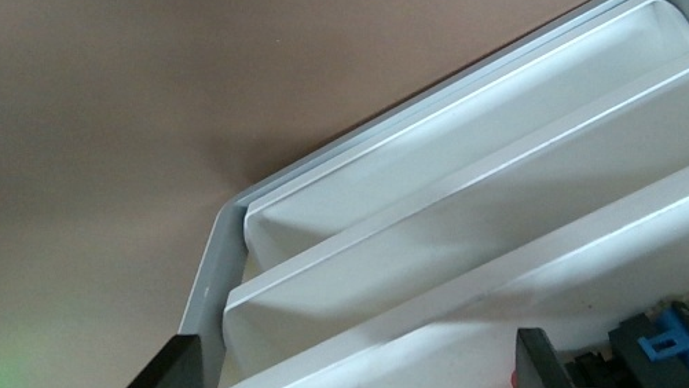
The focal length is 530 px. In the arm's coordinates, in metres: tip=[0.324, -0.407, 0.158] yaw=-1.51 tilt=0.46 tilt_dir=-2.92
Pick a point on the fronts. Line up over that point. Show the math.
Fronts: at (502, 218)
Going straight down, the gripper lands at: (353, 102)
Offset right in the picture ≈ 0.064 m
Offset up in the picture ≈ -0.016 m
Picture right, in the arm's axes = (cos(yaw), sin(yaw)) = (cos(-1.51), sin(-1.51)) = (0.061, -0.998)
Picture up, in the arm's axes = (-sin(yaw), cos(yaw)) = (0.998, 0.061)
Move = offset right * picture right + offset up * picture up = 0.064 * (0.061, -0.998) + (-0.016) * (0.998, 0.061) = (-0.012, -0.065) m
Goal = tip + move = (0.324, -0.407) + (-0.012, -0.065) = (0.312, -0.472) m
Distance to move = sqrt((-0.012)^2 + (-0.065)^2) = 0.066 m
Lined up already (within 0.02 m)? 0.066 >= 0.02, so no
